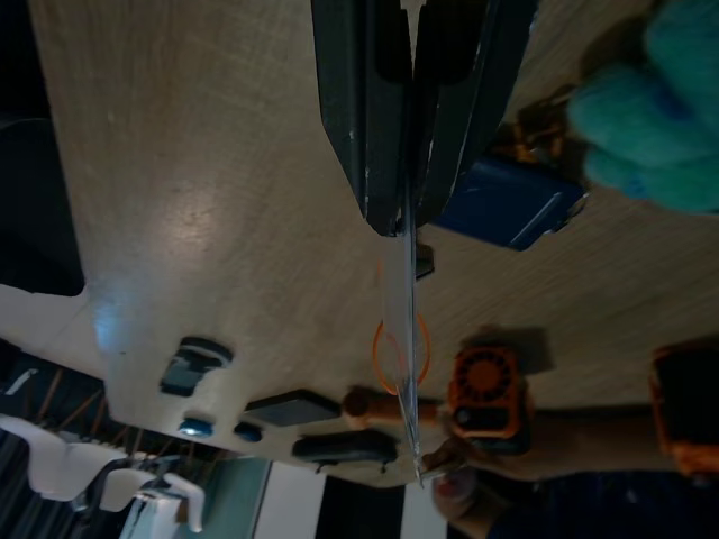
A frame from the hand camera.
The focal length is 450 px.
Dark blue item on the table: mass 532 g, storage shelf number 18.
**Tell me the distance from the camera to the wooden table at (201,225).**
0.323 m.

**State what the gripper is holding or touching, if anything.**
The gripper's dark jaws are holding a thin, flat, see-through item by its edge.

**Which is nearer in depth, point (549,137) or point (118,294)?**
Point (549,137).

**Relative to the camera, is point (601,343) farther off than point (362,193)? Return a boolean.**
True

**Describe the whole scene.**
A dark gripper reaches over a wood-grain table scattered with objects, including a dark blue item, a fuzzy teal item, an orange ring and several small dark things. A person's arms rest at the far side of the table, near orange and black devices. The picture is dim and a bit blurry, with white curved shapes in the background at the lower left.

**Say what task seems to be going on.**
It looks like a thin, clear item is being picked up or moved above a cluttered table, though the exact goal isn't clear.

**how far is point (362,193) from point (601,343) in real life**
0.369 m.

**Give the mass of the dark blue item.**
The dark blue item has a mass of 532 g.

